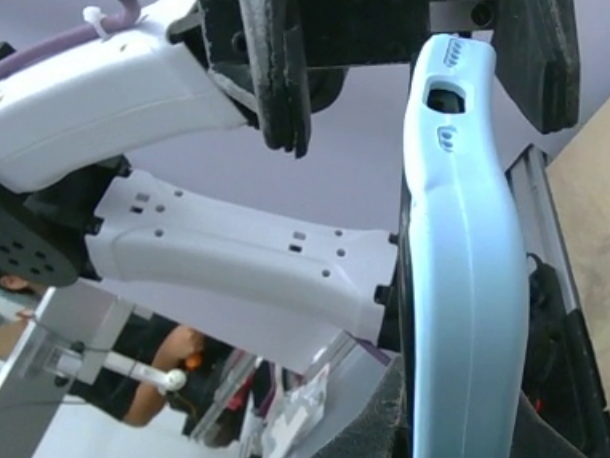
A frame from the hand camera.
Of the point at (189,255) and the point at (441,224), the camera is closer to the point at (441,224).
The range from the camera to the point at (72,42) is 16 inches.
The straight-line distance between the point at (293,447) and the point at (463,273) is 36 inches.
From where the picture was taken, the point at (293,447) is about 37 inches away.
